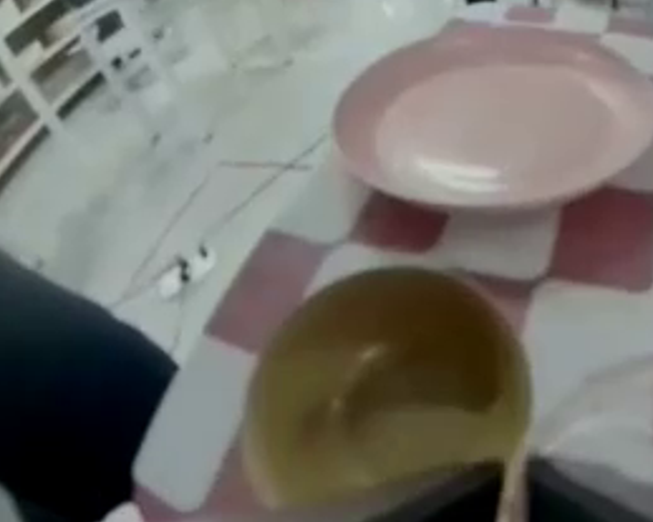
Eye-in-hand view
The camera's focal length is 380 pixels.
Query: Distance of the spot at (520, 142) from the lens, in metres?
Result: approximately 0.244 metres
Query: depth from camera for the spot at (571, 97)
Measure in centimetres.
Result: approximately 25.2 centimetres
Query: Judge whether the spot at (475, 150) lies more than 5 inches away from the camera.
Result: yep
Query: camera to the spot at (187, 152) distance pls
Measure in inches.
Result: approximately 77.4 inches
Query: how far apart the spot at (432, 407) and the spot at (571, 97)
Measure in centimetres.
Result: approximately 26.8 centimetres
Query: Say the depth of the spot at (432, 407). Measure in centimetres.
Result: approximately 16.5 centimetres
